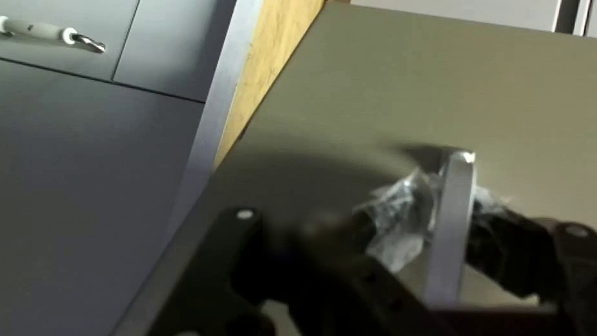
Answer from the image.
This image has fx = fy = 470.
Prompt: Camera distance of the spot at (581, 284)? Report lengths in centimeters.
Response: 9.1 cm

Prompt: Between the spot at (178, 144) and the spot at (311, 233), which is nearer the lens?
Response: the spot at (311, 233)

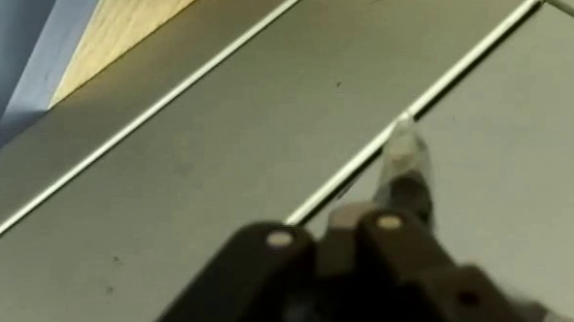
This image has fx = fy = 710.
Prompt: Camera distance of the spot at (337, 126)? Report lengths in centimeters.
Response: 28.5 cm

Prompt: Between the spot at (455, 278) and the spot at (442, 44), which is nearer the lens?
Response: the spot at (455, 278)

